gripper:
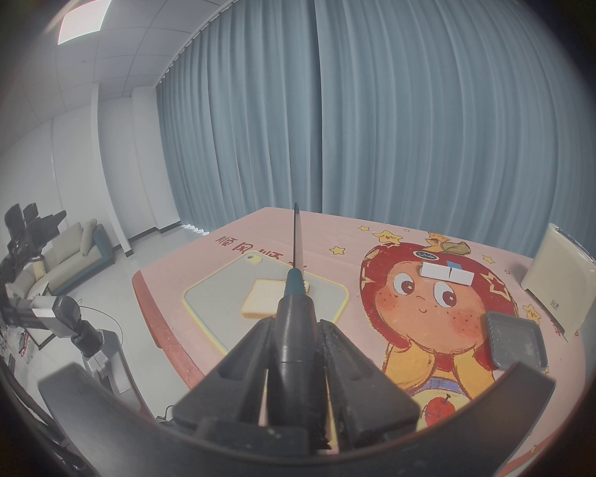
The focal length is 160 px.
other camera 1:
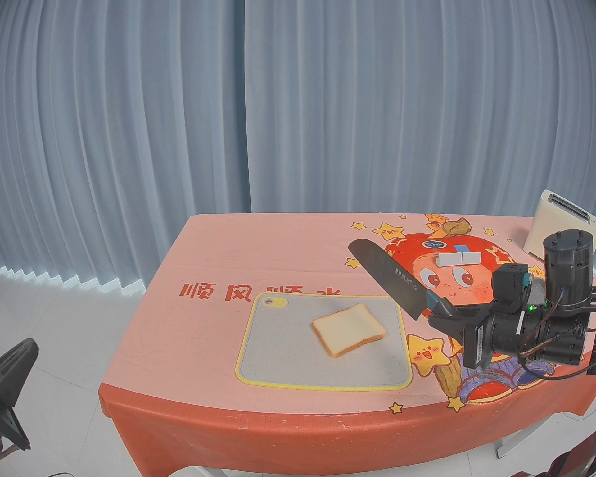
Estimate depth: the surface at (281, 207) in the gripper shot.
1361mm
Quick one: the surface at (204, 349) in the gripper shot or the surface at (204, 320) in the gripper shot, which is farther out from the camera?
The surface at (204, 320) in the gripper shot
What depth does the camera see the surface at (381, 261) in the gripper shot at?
324mm
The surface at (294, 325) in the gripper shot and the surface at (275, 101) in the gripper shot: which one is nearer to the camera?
The surface at (294, 325) in the gripper shot
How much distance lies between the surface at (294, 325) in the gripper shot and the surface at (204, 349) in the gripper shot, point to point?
194mm
